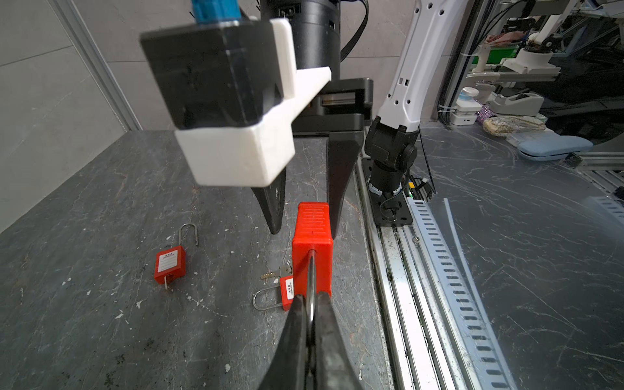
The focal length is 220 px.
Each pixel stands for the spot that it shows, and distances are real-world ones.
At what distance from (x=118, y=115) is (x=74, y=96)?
0.126m

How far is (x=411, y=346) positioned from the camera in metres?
0.280

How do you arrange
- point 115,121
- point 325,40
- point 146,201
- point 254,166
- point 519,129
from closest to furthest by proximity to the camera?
point 254,166 < point 325,40 < point 146,201 < point 519,129 < point 115,121

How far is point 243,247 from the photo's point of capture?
0.389m

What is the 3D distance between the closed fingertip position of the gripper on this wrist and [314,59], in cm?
13.2

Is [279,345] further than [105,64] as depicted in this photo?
No

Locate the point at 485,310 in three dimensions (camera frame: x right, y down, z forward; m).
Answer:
(0.243, 0.164, 0.305)

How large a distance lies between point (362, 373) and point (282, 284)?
0.463 feet

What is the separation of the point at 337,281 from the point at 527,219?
1.259ft

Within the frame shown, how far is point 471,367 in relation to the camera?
0.858ft

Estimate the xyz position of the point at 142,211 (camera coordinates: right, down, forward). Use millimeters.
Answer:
(-356, 52, 459)

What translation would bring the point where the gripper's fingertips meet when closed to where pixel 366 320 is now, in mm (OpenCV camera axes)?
(76, 125, 208)

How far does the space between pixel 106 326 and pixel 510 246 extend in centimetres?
63.6

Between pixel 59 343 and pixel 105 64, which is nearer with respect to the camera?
pixel 59 343

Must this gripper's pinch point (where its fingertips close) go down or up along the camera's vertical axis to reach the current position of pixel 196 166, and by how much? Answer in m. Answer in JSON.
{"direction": "up", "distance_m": 0.056}

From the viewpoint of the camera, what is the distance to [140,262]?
14.75 inches

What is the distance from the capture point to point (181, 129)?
0.212ft

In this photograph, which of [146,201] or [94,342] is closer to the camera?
[94,342]

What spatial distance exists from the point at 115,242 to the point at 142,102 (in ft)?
1.665

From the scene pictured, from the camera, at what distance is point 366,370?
26.4 cm

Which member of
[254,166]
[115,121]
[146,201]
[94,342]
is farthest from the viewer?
[115,121]

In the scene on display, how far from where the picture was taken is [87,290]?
0.341 m

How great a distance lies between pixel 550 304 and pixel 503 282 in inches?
2.15

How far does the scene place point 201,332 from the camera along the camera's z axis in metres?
0.296

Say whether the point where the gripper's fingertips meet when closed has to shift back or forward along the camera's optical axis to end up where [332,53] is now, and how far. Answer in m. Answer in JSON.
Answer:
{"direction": "forward", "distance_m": 0.051}

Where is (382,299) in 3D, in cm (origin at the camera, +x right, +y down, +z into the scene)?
(10.6, 16.0, 32.5)

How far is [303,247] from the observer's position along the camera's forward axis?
108 mm
